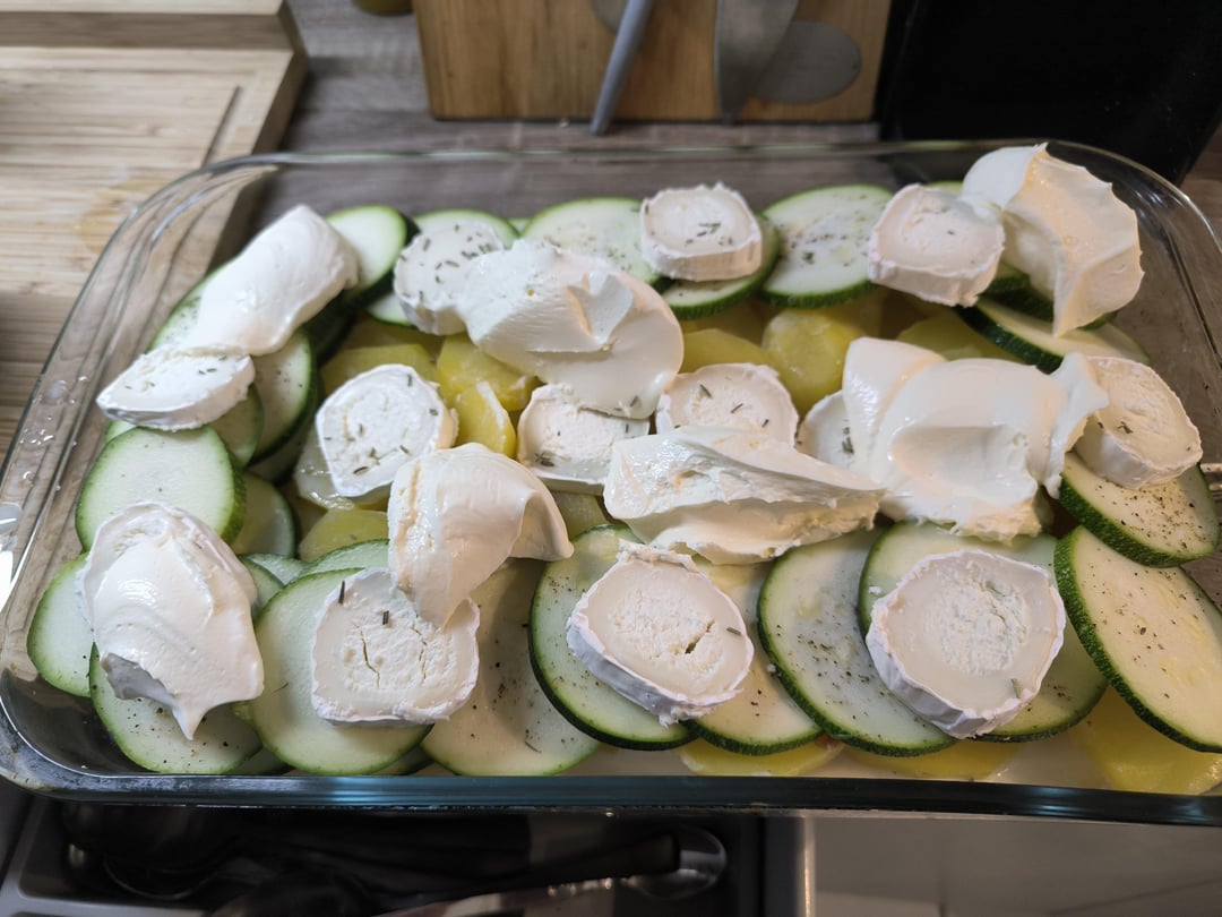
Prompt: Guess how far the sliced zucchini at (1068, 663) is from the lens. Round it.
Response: 31 cm

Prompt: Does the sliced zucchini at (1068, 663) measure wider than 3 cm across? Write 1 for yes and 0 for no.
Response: 1

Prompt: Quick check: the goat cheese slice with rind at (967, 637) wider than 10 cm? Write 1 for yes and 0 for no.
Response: 0

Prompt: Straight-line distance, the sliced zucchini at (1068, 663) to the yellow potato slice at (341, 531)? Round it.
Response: 20 cm

